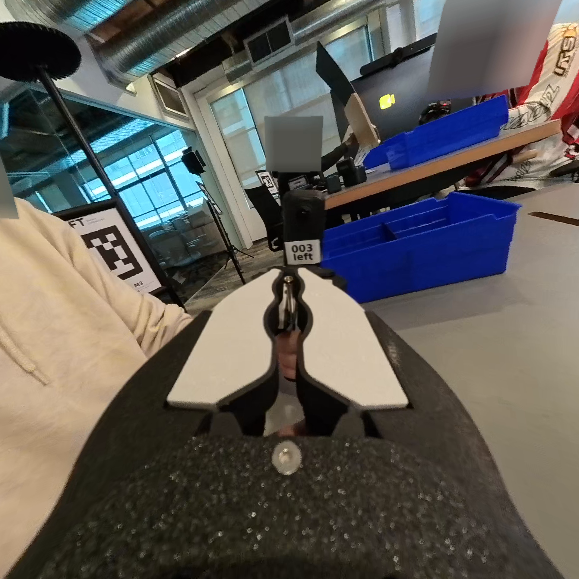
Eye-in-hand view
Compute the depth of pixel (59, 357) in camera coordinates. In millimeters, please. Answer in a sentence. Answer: Pixel (59, 357) is at a depth of 296 mm.
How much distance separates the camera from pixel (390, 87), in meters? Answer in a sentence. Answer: The distance from the camera to pixel (390, 87) is 3.167 m.
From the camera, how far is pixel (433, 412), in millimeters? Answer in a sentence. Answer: From the viewpoint of this photo, pixel (433, 412) is 62 mm away.
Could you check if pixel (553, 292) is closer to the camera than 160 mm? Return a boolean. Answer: False
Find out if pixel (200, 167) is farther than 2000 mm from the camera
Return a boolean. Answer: True
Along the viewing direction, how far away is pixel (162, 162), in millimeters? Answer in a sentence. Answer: The camera sees pixel (162, 162) at a depth of 4429 mm.
